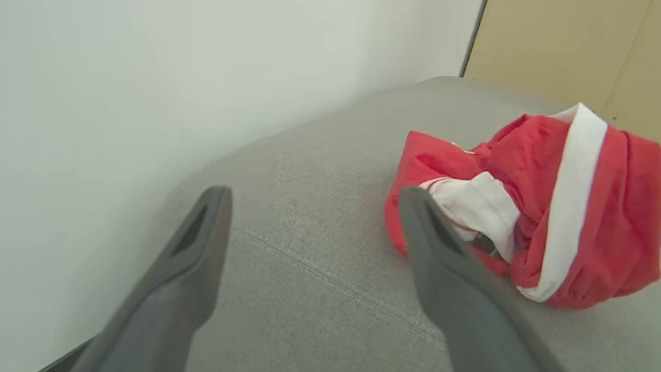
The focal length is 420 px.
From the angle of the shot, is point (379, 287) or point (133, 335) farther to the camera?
point (379, 287)

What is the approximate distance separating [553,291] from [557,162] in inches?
3.65

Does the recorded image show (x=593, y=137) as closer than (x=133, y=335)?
No

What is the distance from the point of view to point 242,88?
0.615 m

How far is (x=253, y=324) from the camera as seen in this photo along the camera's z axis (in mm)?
392

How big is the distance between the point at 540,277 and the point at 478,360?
0.878 feet

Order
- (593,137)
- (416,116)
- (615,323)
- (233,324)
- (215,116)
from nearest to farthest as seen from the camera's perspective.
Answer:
(593,137) < (615,323) < (233,324) < (215,116) < (416,116)

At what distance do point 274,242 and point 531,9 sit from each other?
1.257m

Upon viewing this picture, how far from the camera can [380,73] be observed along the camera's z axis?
1.017m

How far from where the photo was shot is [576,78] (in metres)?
1.276

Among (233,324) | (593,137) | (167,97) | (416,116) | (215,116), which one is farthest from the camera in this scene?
(416,116)

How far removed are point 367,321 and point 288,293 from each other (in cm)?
7.2

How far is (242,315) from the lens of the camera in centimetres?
39.7

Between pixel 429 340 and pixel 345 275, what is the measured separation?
0.082m

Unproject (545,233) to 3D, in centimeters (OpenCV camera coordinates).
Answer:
(15.3, 3.3, 30.3)

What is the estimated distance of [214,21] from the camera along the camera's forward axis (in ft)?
1.682

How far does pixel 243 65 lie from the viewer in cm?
59.5

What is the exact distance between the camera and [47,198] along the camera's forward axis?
437 millimetres

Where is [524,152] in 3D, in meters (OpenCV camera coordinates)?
(0.150, -0.026, 0.326)

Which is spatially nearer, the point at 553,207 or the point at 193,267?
the point at 193,267

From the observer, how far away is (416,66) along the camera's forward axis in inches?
47.97

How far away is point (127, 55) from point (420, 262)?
17.46 inches

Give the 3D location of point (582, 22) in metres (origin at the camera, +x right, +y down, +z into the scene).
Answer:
(0.760, -0.487, 1.211)
